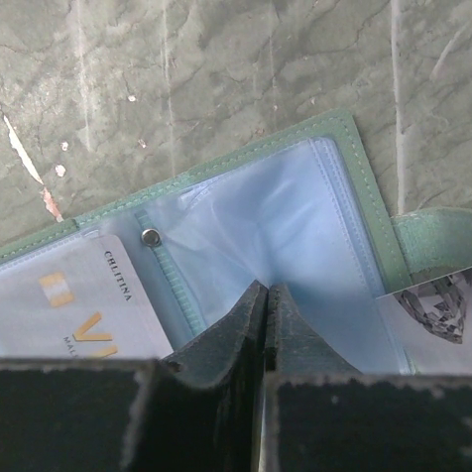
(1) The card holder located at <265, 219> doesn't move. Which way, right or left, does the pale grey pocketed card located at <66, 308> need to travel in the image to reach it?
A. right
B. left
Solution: A. right
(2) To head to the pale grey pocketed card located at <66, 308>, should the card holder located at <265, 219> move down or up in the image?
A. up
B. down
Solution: B. down
